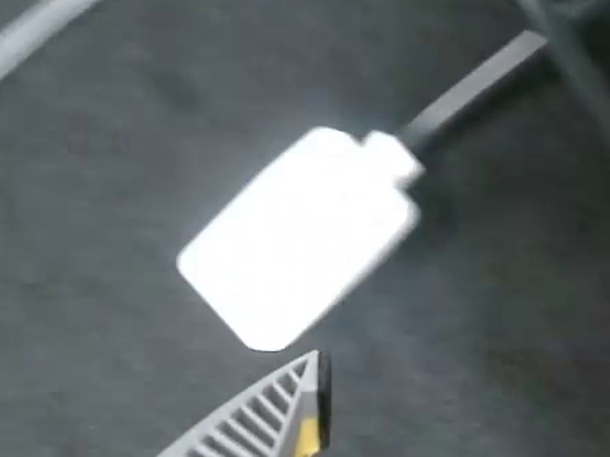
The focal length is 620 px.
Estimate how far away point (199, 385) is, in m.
0.17
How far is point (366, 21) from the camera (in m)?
0.15
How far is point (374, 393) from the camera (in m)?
0.16
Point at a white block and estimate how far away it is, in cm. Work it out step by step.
Position in the image: (297, 236)
Edges: (217, 315), (399, 142)
Apparent span = √((399 − 217)² + (315 − 142)²) = 251 px
Real span ≈ 5.8 cm
Depth = focal length × real span / apparent span = 620 × 5.8 / 251 = 14.3 cm
